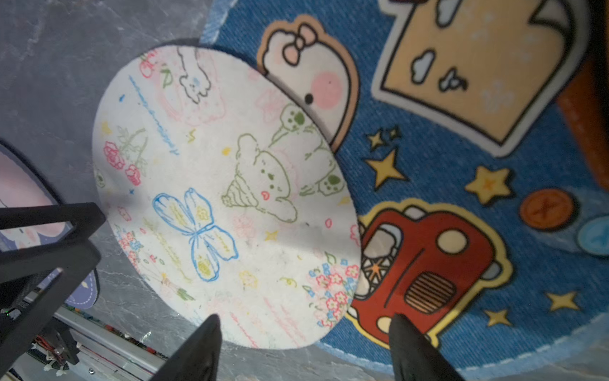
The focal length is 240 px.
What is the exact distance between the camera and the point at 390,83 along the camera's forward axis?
0.08 m

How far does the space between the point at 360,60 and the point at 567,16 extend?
51 millimetres

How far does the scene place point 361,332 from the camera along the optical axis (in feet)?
0.40

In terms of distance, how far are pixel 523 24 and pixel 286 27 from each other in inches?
2.70

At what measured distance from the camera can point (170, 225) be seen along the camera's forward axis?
14.7cm

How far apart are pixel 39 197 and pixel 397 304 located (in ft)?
0.91

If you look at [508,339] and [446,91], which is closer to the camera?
[446,91]

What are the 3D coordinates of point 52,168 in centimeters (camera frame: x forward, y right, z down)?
(17.4, -18.4, -1.5)

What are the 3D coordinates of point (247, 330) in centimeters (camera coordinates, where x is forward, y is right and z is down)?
(15.7, -3.7, 8.6)

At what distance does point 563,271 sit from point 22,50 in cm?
27.7

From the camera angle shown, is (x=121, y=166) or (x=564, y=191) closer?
(x=564, y=191)

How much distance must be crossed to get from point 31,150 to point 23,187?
0.05 m

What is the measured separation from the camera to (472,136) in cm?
7.7

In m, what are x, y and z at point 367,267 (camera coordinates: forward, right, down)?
(0.108, 0.028, 0.032)

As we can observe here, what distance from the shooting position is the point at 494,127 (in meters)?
0.07

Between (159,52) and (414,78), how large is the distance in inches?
4.20

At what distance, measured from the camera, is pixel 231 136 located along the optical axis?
10.9 cm

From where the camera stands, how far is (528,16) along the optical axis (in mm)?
64

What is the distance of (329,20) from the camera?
0.08 m

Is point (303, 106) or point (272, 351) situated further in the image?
point (272, 351)

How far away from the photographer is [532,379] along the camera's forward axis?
9.9cm

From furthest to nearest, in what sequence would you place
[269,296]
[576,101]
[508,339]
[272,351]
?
[272,351] → [269,296] → [508,339] → [576,101]

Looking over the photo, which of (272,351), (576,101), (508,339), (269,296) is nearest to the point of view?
(576,101)
